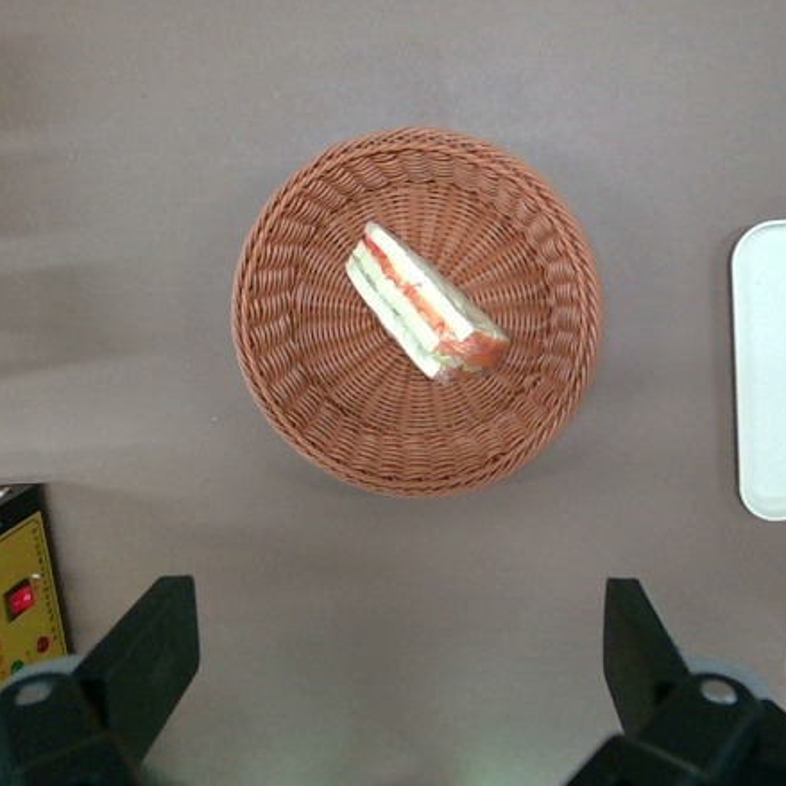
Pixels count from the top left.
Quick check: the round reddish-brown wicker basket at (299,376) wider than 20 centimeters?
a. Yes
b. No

a

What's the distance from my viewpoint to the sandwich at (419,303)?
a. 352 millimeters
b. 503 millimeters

b

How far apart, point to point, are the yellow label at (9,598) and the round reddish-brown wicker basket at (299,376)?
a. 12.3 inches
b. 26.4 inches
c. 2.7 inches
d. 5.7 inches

a

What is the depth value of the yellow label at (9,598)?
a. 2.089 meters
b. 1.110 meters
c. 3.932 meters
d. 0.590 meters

d

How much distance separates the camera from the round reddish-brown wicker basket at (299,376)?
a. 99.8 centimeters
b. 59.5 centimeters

b

